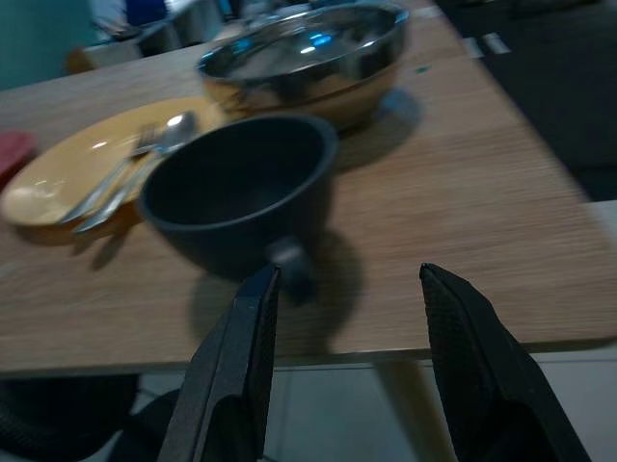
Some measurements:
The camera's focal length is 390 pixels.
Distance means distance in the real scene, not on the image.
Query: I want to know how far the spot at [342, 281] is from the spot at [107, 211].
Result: approx. 0.178 m
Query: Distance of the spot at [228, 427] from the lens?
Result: approx. 0.066 m
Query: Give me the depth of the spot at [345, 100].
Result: approx. 0.268 m
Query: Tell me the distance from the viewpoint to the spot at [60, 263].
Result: approx. 0.269 m
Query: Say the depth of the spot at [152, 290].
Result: approx. 0.225 m
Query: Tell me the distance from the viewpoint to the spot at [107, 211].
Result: approx. 0.271 m
